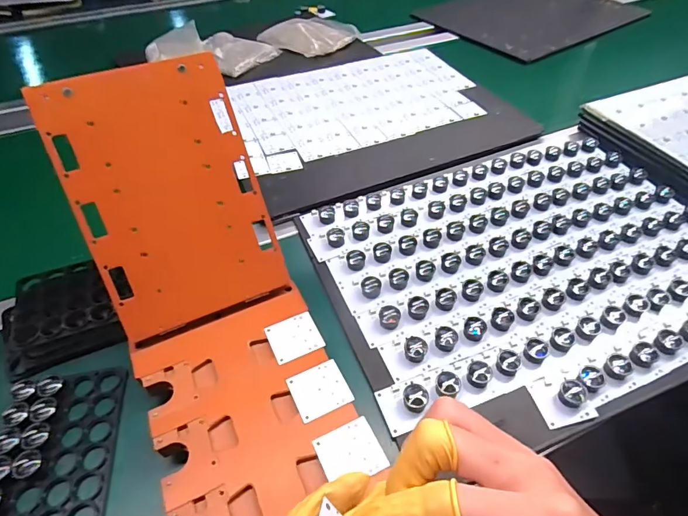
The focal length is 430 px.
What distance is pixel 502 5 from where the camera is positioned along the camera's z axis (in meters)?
1.06

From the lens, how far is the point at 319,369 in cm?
39.4

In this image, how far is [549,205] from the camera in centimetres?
57.3

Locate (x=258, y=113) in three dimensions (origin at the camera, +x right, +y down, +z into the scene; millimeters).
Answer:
(-145, -247, 731)

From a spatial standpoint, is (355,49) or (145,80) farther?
(355,49)

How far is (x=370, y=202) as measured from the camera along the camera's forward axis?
0.58m

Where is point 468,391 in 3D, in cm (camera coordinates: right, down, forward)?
(11.8, 12.5, 40.3)

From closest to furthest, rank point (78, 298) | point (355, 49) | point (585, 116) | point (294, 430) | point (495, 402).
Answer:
point (294, 430) < point (495, 402) < point (78, 298) < point (585, 116) < point (355, 49)

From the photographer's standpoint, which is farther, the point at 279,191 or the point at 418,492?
the point at 279,191

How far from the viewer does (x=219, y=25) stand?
132.0cm

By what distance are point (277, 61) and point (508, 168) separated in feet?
1.75

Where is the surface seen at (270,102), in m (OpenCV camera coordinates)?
(-0.129, -0.275, 0.755)

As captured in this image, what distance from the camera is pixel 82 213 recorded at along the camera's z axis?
14.80 inches

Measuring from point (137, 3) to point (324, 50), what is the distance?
0.72 metres

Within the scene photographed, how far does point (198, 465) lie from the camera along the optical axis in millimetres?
339

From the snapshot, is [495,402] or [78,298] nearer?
[495,402]

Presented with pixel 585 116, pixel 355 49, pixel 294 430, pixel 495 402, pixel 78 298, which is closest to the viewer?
pixel 294 430

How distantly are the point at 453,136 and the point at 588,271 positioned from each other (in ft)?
0.99

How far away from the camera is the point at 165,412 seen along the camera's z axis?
0.37 m

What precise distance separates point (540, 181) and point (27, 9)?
52.43 inches

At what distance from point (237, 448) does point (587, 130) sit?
0.70 meters

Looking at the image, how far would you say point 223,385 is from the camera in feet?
1.27

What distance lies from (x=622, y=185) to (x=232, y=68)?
27.78 inches
